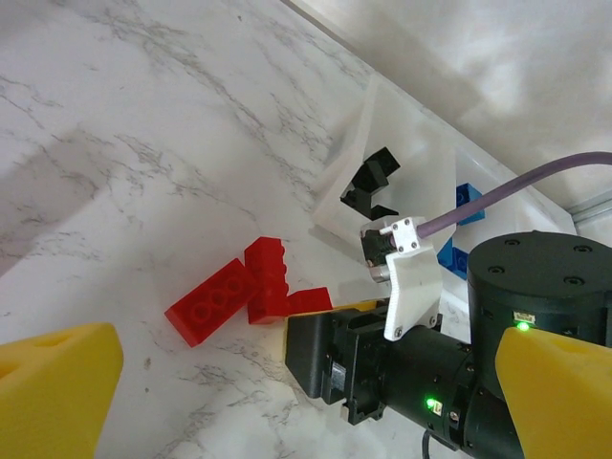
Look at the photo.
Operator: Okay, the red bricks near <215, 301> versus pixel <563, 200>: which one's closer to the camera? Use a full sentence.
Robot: Out of the red bricks near <215, 301> and pixel <563, 200>, closest to the camera is the red bricks near <215, 301>.
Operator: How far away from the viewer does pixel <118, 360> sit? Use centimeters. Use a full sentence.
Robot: In this image, the depth of pixel <118, 360> is roughly 9.5 centimeters.
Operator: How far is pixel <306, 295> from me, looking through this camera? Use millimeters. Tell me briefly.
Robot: The camera sees pixel <306, 295> at a depth of 308 millimeters.
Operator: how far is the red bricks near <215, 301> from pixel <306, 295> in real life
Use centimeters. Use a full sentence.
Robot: distance from pixel <306, 295> to the red bricks near <215, 301> is roughly 7.7 centimeters
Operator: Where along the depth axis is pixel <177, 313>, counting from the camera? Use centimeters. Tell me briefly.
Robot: Pixel <177, 313> sits 24.6 centimeters from the camera.
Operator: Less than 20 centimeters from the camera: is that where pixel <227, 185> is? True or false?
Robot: false
